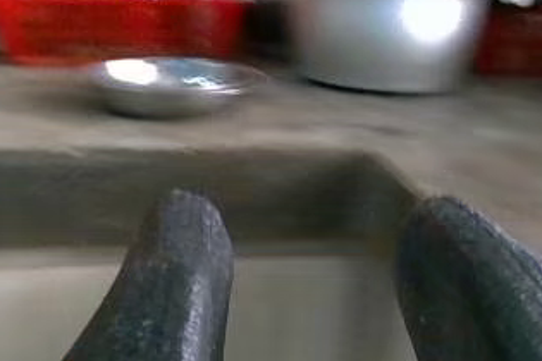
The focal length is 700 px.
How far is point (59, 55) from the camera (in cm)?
83.2
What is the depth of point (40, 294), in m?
0.534
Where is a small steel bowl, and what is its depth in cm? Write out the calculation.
Pixel: (147, 88)
Edges: (95, 87), (253, 87)
Size in the image = 253 − 95 = 158 px
Real size ≈ 13.6 cm
Distance from the camera = focal length × real size ÷ size in the image = 700 × 13.6 ÷ 158 = 60.3 cm
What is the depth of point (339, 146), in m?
0.540
